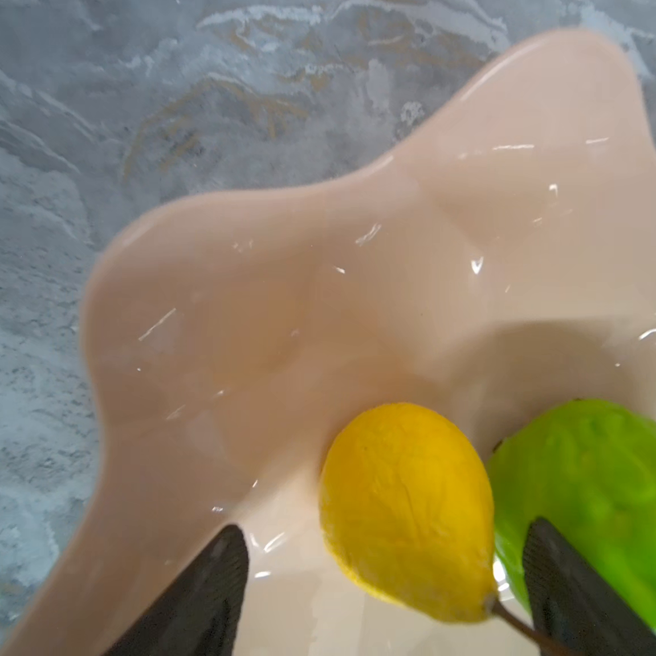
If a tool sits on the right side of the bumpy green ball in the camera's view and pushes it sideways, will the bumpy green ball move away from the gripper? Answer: No.
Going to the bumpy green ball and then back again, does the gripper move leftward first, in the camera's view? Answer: No.
